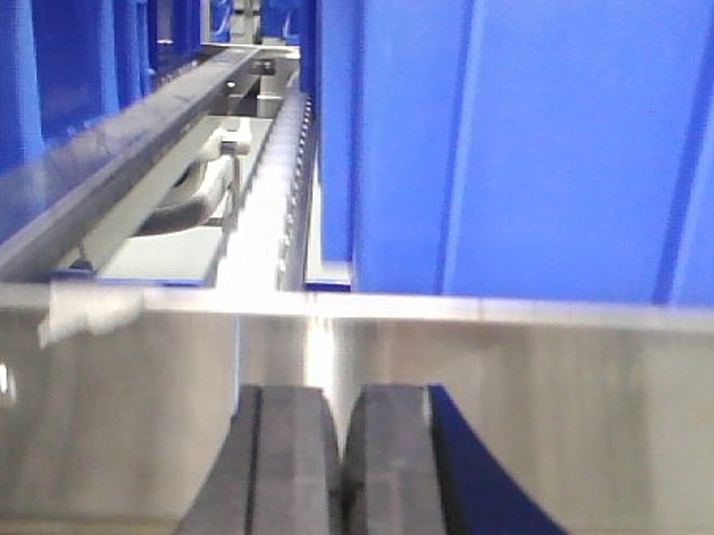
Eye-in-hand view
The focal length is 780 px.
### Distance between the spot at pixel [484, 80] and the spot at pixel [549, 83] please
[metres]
0.018 m

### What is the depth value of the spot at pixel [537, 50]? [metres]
0.214 m

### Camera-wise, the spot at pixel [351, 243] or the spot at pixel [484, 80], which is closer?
the spot at pixel [484, 80]

